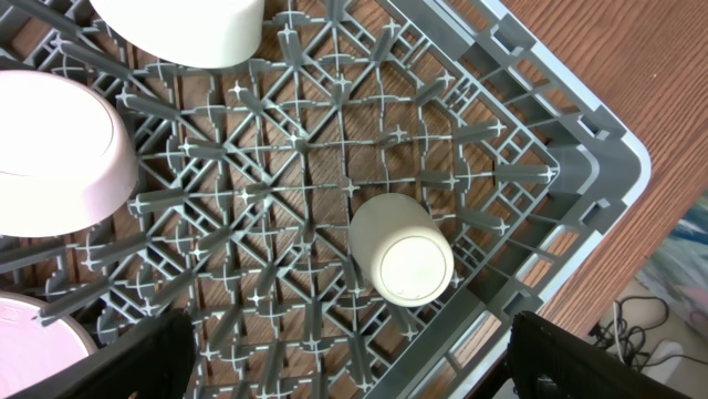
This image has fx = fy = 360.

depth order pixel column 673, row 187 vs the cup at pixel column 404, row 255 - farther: Pixel column 673, row 187.
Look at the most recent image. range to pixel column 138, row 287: 12 in.
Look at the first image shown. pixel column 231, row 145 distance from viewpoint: 13 in.
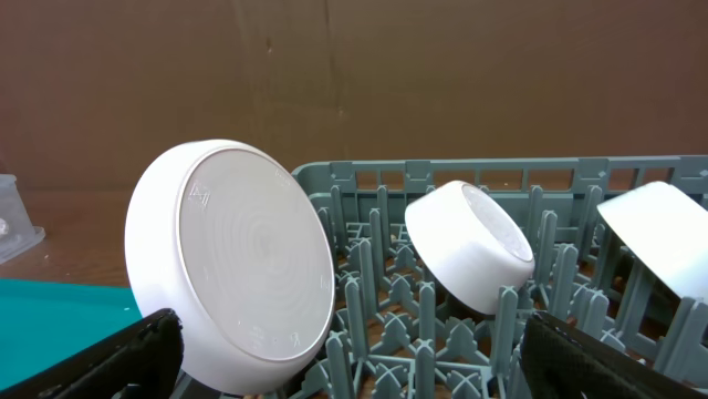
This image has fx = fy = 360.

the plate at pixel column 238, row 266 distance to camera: 9 in.
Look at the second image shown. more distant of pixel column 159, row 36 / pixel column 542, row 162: Pixel column 159, row 36.
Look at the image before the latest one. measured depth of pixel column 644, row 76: 14 in.
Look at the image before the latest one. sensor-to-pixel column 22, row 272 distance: 13 in.
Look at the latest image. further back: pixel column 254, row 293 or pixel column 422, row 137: Pixel column 422, row 137.
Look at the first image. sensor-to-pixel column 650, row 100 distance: 15 in.
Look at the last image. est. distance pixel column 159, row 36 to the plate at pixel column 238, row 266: 21 in.
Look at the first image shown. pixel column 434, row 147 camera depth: 14 in.
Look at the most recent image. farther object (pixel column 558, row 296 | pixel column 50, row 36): Pixel column 50, row 36.
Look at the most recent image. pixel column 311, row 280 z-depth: 11 in.
